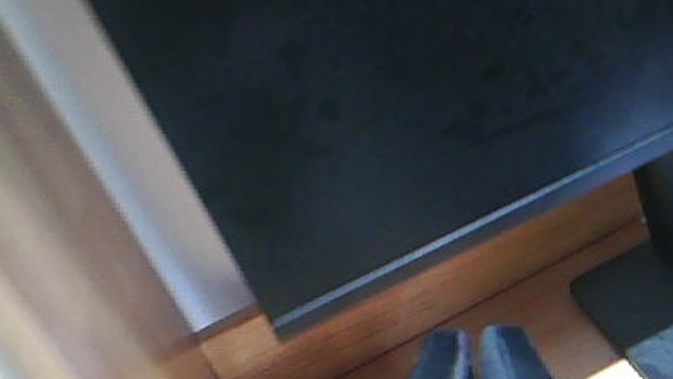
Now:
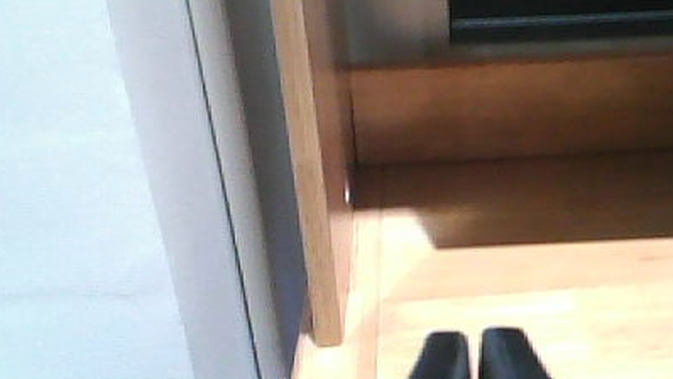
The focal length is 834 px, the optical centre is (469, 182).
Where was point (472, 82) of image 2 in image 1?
hidden
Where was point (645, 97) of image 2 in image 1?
[495, 239]
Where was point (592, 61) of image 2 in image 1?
hidden
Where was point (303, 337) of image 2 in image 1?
out of view
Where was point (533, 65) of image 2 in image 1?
hidden
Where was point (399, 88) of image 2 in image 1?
[256, 336]
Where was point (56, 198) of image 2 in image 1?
out of view
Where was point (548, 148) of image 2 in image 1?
[425, 322]
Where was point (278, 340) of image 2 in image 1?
out of view
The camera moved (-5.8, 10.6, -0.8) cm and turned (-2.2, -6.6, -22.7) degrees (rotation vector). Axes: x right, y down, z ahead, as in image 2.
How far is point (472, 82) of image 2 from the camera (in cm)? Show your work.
Same point in image 1: hidden, so can't triangulate
Estimated depth ≈ 63.6 cm
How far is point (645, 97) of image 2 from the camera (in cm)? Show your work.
Same point in image 1: (495, 239)
Lens distortion: small
Without the rotation = (495, 239) rotated by (2.2, 6.6, 22.7) degrees = (571, 233)
Disparity in y = 233 − 97 = 136 px
Pixels from centre = 233 − 182 = 51 px
Depth = (focal length × move down − pixels from centre × move ahead) ÷ disparity = (834 × 10.6 − 51 × (-0.8)) ÷ 136 = (8840.4 − (-40.8)) ÷ 136 = 8881.2 ÷ 136 = 65.3 cm
